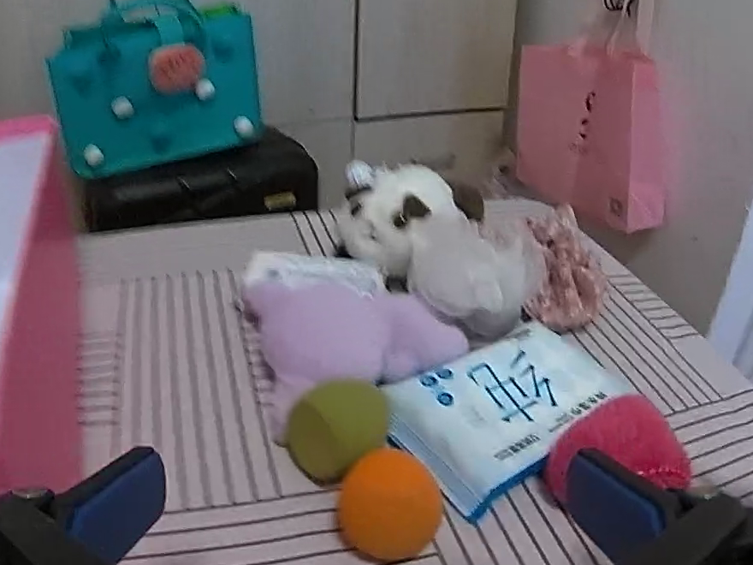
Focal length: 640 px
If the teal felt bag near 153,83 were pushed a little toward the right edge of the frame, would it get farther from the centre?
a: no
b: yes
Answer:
a
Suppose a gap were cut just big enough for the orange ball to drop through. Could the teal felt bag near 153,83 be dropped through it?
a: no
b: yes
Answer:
a
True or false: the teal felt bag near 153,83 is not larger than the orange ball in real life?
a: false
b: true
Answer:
a
